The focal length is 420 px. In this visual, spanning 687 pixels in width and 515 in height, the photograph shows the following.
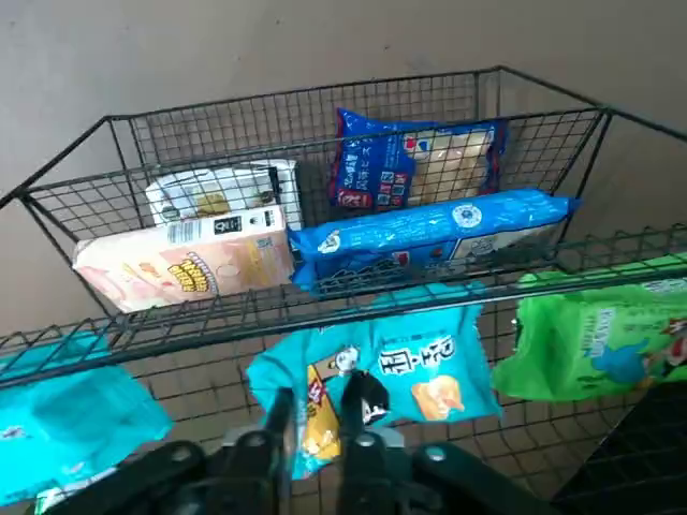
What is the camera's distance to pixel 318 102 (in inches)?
18.53

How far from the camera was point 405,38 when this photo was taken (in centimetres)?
45.9

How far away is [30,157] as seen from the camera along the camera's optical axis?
1.500 feet

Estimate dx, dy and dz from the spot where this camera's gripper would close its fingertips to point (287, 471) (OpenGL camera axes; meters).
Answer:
(-0.009, -0.008, 0.033)

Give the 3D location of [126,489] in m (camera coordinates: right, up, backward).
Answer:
(-0.048, -0.050, -0.090)

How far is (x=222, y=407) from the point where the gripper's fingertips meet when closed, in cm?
48.1

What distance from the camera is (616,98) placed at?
506mm

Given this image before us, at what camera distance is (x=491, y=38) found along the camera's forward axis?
468mm

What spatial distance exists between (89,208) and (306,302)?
0.295 meters

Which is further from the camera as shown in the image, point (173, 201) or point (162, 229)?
point (173, 201)

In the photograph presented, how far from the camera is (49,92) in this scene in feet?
1.441

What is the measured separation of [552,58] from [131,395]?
54.0 centimetres

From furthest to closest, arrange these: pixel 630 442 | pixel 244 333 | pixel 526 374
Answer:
pixel 630 442
pixel 526 374
pixel 244 333

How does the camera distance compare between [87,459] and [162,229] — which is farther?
[162,229]

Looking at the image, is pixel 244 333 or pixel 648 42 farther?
pixel 648 42

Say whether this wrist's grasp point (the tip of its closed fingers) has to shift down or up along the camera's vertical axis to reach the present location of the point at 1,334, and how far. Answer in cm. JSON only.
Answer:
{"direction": "down", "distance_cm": 3.9}

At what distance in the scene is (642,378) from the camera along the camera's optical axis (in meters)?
0.155

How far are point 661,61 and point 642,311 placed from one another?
1.710 feet

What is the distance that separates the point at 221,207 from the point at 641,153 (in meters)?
0.527

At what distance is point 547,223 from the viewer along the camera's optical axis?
326 millimetres

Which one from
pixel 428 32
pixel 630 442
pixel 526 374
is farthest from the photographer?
pixel 630 442

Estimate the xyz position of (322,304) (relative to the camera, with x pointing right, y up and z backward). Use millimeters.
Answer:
(-29, -58, -542)

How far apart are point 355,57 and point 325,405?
1.370 ft

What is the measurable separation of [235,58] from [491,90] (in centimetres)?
29.3

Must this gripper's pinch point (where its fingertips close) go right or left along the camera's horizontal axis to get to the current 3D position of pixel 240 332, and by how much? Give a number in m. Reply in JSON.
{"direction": "left", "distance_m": 0.024}

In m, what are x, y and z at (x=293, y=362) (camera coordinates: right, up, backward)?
(-0.019, -0.038, -0.154)

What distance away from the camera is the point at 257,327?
131 millimetres
